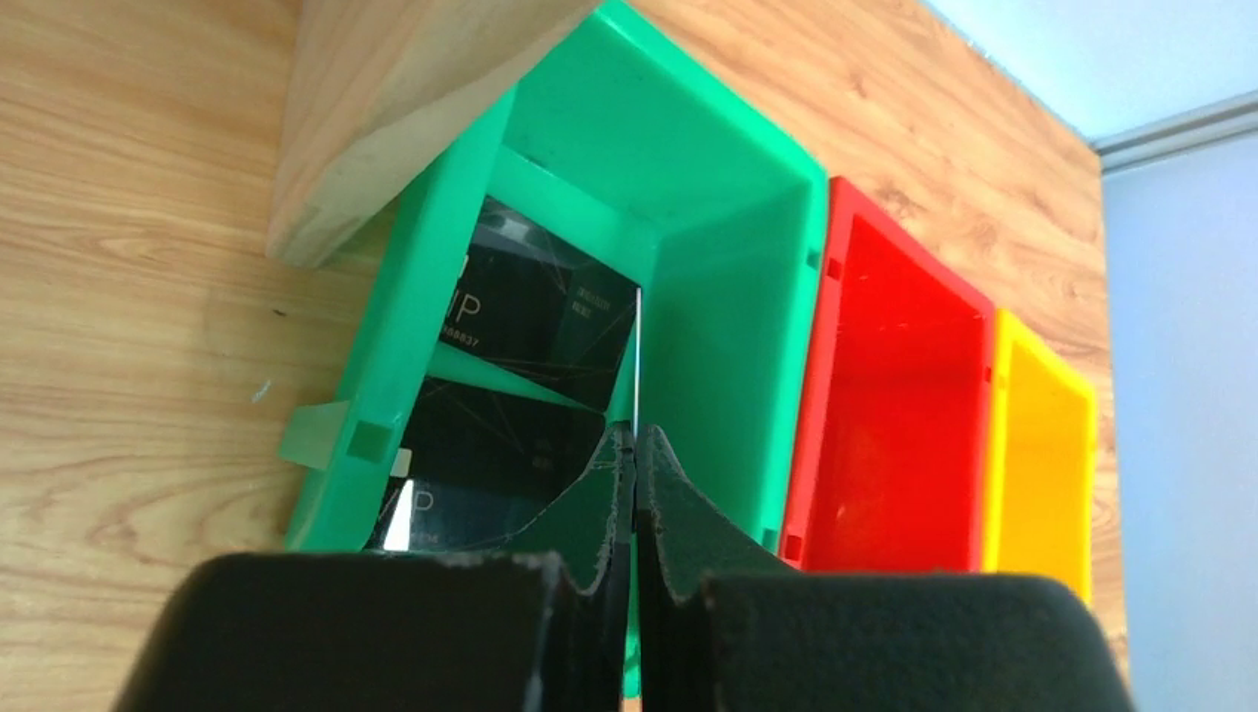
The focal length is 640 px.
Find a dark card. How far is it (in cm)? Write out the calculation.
Location: (543, 304)
Edge pixels: (515, 371), (571, 247)
Apparent size = √((571 - 515)² + (371 - 247)²) = 136 px
Physical size ≈ 5.1 cm
Depth = focal length · physical size / apparent size = 640 · 5.1 / 136 = 24.0 cm
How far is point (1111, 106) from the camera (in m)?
0.59
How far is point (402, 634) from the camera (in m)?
0.03
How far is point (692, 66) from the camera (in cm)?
17.8
